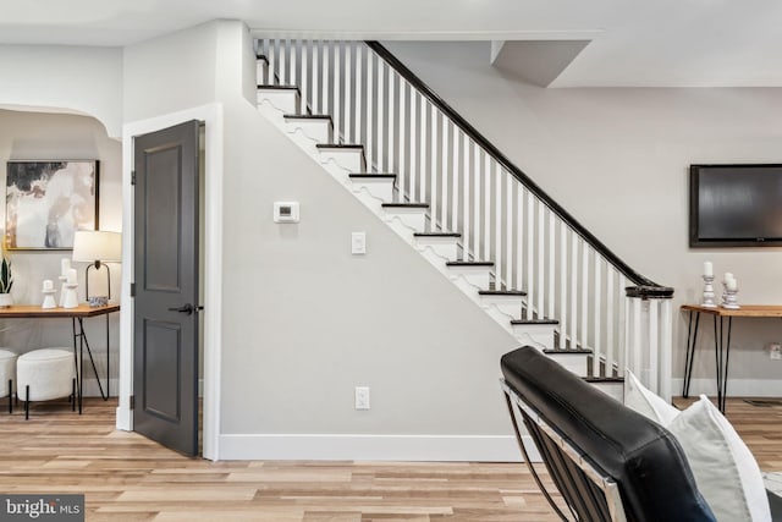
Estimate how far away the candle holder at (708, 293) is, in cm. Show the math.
Edge pixels: (709, 276), (709, 307)
Real size ≈ 26.5 cm
Size in pixels = 307 - 276 = 31 px
Focal length ≈ 490 px
Distance from the camera = focal length * real size / size in pixels = 490 * 26.5 / 31 = 418.9 cm
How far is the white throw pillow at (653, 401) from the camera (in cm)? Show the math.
Edge pixels: (625, 376), (675, 417)
Real size ≈ 16.2 cm
Size in pixels = sqrt((675 - 625)^2 + (417 - 376)^2) = 65 px
Distance from the camera = focal length * real size / size in pixels = 490 * 16.2 / 65 = 122.1 cm
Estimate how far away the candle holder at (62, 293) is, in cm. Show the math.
Edge pixels: (62, 275), (62, 307)
Real size ≈ 26.0 cm
Size in pixels = 307 - 275 = 32 px
Distance from the camera = focal length * real size / size in pixels = 490 * 26.0 / 32 = 398.1 cm
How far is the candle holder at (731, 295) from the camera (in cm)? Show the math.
Edge pixels: (725, 283), (725, 308)
Real size ≈ 20.9 cm
Size in pixels = 308 - 283 = 25 px
Distance from the camera = focal length * real size / size in pixels = 490 * 20.9 / 25 = 409.6 cm
